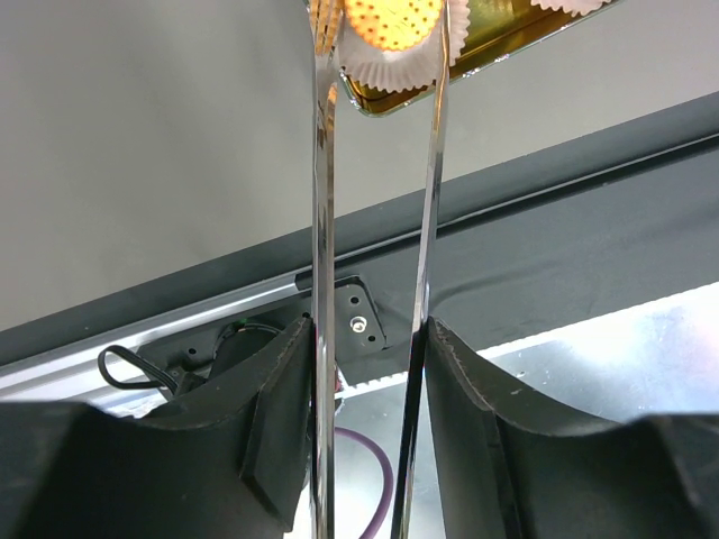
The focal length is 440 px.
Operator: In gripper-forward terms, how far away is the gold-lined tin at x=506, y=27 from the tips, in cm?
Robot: About 16.1 cm.
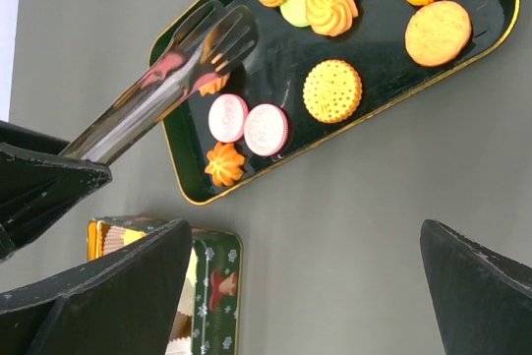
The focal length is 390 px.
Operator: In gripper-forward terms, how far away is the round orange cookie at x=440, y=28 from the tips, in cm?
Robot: About 15.8 cm.
